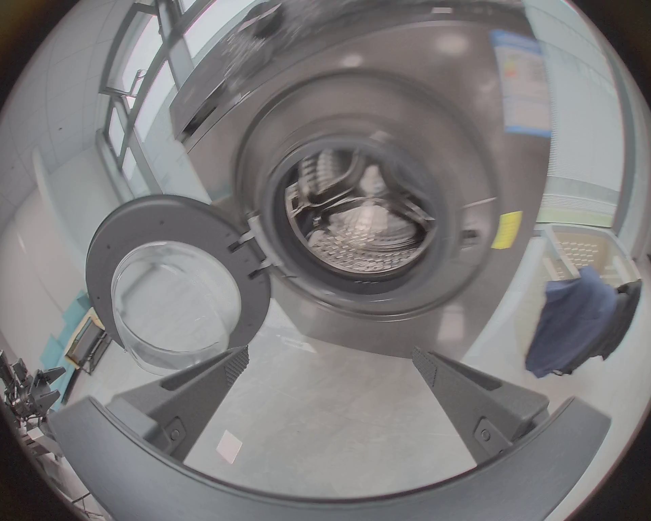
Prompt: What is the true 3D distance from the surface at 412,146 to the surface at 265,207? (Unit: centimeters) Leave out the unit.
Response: 25.1

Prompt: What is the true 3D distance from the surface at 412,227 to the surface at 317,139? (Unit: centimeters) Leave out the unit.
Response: 44.2

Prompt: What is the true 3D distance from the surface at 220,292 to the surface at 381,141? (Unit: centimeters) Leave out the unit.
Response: 37.1

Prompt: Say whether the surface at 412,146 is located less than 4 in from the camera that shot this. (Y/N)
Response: N

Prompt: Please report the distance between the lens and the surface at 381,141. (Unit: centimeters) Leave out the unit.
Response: 17.0

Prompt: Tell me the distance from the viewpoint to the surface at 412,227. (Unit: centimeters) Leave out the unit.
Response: 52.7

